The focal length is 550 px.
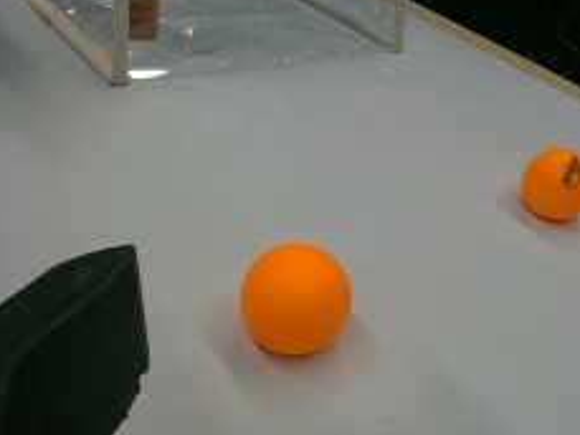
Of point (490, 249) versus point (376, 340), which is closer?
point (376, 340)

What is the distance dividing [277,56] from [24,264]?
262 millimetres

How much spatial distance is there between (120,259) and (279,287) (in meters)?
0.109

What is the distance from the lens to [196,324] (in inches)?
8.42

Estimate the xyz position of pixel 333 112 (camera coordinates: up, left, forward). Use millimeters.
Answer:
(70, -30, 368)

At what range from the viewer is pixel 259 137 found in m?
0.330

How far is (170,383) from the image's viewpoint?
192 millimetres

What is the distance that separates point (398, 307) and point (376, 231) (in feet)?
0.166

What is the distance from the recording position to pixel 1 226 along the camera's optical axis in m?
0.245

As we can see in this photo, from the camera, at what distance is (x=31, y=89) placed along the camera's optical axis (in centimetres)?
34.1

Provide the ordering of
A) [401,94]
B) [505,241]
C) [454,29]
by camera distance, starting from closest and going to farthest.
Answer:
[505,241], [401,94], [454,29]

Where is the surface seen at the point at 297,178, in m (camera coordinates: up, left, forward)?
(0.021, -0.005, 0.300)

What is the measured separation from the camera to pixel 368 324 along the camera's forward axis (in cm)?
22.2

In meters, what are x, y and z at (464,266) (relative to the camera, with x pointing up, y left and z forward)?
(-0.024, -0.085, 0.257)

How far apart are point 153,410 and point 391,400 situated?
8.1 centimetres

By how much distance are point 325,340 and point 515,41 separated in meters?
1.663

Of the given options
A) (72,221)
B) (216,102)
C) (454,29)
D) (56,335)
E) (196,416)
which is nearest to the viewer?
(56,335)

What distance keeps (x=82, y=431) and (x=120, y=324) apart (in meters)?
0.015

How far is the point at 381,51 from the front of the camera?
0.472m

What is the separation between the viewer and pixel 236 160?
0.307m

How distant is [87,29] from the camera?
0.414 meters

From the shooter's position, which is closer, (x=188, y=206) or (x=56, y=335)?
(x=56, y=335)

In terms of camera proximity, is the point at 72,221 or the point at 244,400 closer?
the point at 244,400
